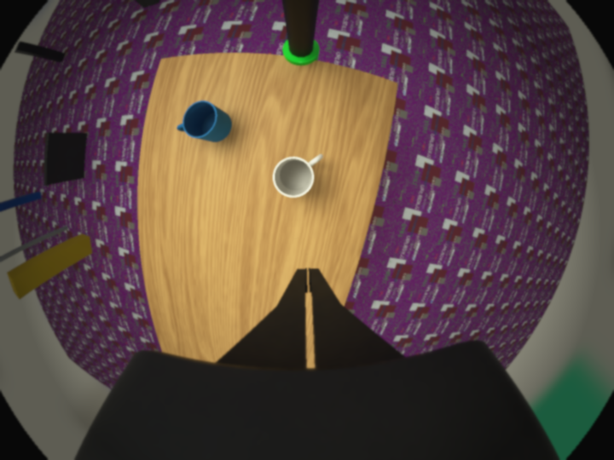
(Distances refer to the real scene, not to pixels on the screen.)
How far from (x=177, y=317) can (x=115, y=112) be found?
1567mm

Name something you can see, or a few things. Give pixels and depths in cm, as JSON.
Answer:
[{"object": "mug", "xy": [294, 175], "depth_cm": 50.2}]

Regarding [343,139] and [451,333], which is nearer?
[343,139]

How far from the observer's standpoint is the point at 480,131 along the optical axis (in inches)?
42.52

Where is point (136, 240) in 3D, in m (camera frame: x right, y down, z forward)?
(-1.276, 0.080, 1.262)

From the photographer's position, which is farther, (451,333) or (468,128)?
(451,333)

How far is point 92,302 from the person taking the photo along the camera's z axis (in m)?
1.46

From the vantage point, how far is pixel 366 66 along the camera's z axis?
0.98 meters

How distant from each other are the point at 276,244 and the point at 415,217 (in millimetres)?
1052

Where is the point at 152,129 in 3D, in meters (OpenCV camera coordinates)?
(-0.437, -0.285, 0.451)

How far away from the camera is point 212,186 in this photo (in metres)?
0.51

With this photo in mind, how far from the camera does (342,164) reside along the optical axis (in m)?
0.50

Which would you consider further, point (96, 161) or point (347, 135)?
point (96, 161)

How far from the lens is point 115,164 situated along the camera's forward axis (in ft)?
3.58

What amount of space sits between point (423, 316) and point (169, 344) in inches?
69.31

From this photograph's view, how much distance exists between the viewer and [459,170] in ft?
3.83

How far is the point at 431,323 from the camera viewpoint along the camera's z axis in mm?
1535

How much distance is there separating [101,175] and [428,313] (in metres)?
2.88
